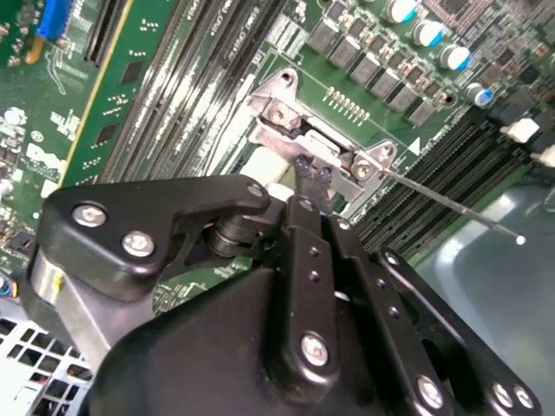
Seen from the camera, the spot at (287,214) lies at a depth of 112 mm.
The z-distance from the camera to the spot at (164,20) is 124 mm.
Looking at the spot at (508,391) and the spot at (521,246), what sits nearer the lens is the spot at (508,391).
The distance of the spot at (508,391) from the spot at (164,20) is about 154 mm.
